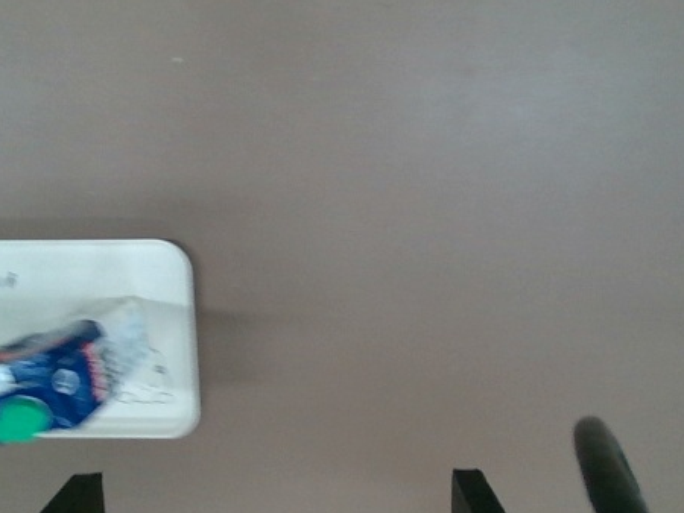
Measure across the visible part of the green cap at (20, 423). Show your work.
Actual size ~ 3.5 cm
Endpoints: (20, 396), (20, 442)
Size in pixels = 442 - 396 = 46 px
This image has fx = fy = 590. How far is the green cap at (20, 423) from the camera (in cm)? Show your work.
Depth = focal length * actual size / size in pixels = 590 * 3.5 / 46 = 44.9 cm
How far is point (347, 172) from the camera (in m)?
0.588
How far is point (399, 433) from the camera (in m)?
0.646
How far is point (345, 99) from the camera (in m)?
0.573
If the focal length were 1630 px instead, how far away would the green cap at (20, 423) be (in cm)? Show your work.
Depth = focal length * actual size / size in pixels = 1630 * 3.5 / 46 = 124.0 cm
